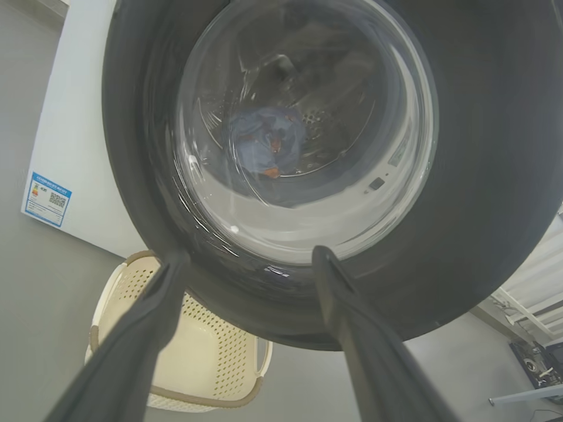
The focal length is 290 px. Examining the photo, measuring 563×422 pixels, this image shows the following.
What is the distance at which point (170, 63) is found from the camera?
0.349 metres

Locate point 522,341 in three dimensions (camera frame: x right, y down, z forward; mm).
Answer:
(2271, 1230, 2682)

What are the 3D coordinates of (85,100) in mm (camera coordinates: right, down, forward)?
(-273, -155, 381)

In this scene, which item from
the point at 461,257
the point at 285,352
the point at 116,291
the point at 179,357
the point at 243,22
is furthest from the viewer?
the point at 285,352

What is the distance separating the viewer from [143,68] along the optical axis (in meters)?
0.337

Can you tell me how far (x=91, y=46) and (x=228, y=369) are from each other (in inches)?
22.90

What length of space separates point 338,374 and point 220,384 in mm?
429

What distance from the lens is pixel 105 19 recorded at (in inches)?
12.86

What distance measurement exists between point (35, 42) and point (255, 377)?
3.891 feet

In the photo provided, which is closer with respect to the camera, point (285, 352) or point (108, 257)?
point (108, 257)

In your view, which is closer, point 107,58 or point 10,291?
point 107,58

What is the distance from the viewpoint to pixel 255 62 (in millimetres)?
392

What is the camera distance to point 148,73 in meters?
0.343

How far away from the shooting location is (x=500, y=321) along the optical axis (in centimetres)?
258.1

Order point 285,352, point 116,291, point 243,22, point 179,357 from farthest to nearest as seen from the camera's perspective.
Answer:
point 285,352
point 179,357
point 116,291
point 243,22

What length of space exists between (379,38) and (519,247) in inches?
11.09

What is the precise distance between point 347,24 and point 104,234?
539 millimetres

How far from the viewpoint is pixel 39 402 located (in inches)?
13.99

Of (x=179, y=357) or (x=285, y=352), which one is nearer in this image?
(x=179, y=357)

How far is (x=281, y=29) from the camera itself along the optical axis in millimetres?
366

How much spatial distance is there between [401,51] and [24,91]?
91.6cm

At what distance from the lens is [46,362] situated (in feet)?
1.291

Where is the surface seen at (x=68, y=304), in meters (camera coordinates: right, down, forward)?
(-0.381, 0.168, 0.471)
